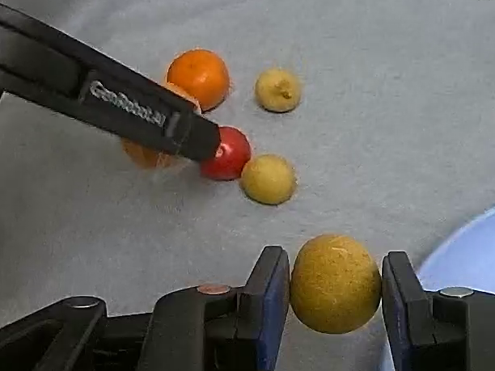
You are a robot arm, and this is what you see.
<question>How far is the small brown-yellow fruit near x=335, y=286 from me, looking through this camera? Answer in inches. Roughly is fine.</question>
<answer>about 5 in</answer>
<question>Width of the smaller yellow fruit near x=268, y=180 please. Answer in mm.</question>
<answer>about 29 mm</answer>
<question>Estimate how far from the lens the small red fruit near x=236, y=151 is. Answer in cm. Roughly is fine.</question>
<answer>about 32 cm</answer>
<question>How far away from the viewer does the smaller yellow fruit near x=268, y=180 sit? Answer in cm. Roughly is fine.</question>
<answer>about 31 cm</answer>
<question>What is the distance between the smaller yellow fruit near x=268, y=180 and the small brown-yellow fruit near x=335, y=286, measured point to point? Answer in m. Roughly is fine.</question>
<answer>about 0.19 m</answer>
